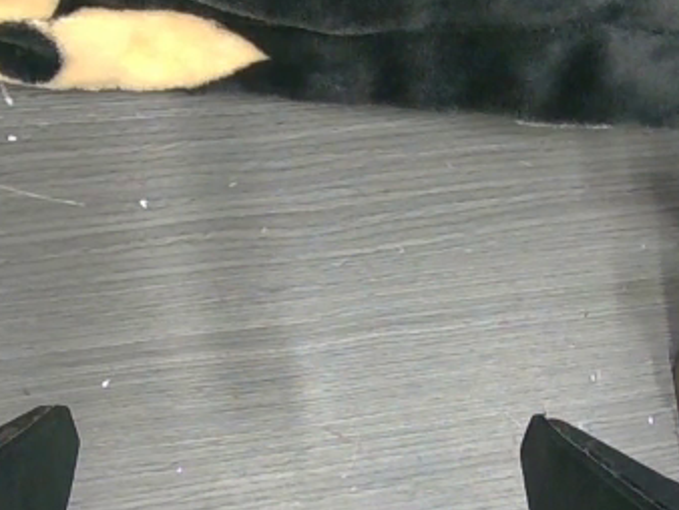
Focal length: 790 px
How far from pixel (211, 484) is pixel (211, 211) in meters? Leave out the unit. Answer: 0.111
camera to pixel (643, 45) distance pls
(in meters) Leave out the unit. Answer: 0.309
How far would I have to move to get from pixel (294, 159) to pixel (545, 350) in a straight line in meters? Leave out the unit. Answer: 0.136
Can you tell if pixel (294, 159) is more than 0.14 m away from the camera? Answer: Yes.
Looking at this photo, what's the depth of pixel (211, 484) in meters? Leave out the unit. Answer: 0.310
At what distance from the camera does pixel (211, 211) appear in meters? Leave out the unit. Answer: 0.321
